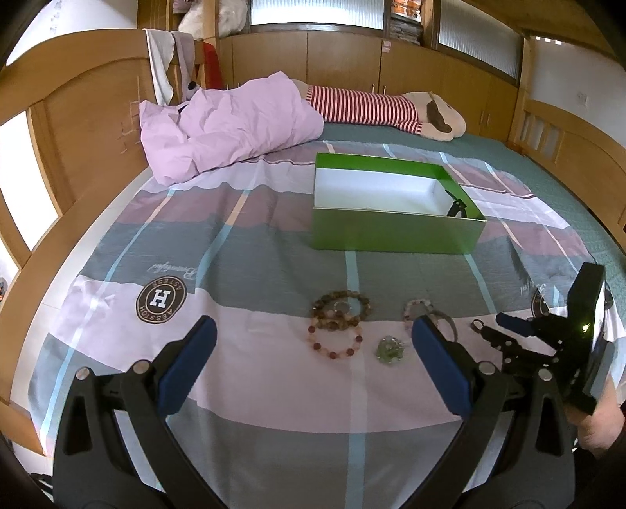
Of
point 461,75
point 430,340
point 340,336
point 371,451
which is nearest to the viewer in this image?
point 430,340

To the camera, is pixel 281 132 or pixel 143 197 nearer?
pixel 143 197

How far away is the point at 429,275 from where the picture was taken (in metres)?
0.32

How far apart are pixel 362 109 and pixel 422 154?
404 mm

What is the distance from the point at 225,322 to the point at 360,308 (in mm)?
160

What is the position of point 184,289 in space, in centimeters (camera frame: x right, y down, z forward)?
(-17.0, 5.4, 28.3)

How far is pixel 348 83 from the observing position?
1025mm

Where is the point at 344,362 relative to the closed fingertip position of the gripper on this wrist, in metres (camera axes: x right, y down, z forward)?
(0.033, 0.082, 0.096)

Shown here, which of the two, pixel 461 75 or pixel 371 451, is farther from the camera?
pixel 461 75

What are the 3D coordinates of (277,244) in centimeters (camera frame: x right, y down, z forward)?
(-5.3, -0.7, 35.2)

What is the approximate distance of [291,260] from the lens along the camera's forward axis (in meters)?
0.33

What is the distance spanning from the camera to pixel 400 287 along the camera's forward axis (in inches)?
11.85

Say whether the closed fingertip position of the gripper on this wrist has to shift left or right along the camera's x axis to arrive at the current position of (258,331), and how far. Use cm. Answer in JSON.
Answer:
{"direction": "left", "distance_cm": 6.0}

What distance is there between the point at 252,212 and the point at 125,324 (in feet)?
0.92

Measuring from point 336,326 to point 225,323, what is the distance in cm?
12.5

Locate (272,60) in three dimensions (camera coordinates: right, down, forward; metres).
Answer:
(-0.205, -0.942, 0.920)

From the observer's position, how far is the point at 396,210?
0.43 m

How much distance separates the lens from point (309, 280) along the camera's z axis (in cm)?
30.8

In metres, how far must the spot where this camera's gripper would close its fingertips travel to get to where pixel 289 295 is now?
0.16

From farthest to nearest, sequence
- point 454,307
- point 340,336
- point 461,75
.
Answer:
point 461,75, point 454,307, point 340,336

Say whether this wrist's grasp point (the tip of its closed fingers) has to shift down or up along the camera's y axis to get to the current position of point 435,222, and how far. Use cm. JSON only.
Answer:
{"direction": "up", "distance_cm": 7.1}

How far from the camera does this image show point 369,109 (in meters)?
0.91

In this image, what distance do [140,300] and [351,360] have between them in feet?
0.93

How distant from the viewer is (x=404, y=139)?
0.83 m

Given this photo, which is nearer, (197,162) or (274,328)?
(274,328)

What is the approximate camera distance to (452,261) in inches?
13.25

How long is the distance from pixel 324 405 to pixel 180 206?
435mm
